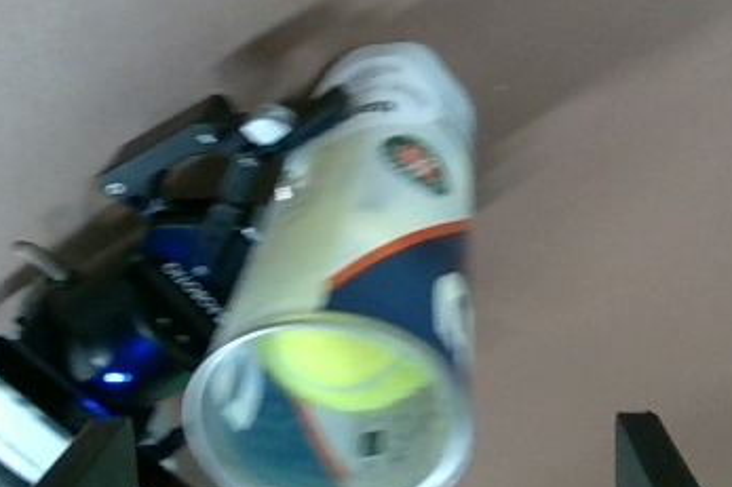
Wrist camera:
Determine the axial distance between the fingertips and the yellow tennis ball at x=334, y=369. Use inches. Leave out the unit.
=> 2.8
